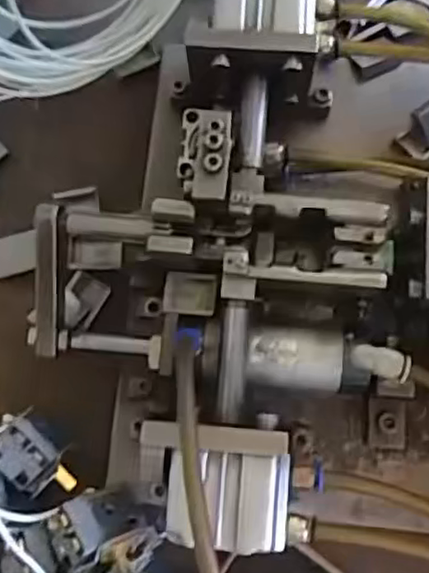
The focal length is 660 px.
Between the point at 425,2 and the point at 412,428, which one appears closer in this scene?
the point at 412,428

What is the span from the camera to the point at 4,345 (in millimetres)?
432

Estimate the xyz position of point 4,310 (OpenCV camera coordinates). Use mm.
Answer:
(-135, 15, 432)

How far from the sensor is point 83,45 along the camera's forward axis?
0.413 meters

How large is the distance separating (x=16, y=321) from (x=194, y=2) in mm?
258

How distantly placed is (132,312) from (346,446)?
0.501ft

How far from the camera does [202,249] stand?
0.374 meters

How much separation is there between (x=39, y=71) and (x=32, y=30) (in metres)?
0.026

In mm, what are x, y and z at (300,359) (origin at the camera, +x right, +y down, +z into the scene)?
(48, 41, 371)

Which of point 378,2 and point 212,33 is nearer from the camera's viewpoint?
point 212,33

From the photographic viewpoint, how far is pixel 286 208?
1.194 ft

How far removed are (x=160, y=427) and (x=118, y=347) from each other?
0.080 meters

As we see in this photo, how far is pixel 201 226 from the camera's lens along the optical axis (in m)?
0.376

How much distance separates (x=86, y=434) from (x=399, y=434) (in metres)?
0.195

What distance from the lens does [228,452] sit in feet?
1.055

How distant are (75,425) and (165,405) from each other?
69mm

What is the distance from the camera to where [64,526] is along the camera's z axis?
35.3cm

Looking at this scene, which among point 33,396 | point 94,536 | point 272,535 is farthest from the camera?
point 33,396

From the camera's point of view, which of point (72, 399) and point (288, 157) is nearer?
point (288, 157)

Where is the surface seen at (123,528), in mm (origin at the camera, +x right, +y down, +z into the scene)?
(-49, 130, 368)

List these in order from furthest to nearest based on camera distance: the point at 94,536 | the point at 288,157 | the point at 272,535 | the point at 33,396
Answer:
the point at 33,396, the point at 288,157, the point at 94,536, the point at 272,535

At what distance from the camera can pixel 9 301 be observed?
1.422 ft

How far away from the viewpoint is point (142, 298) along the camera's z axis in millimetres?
410
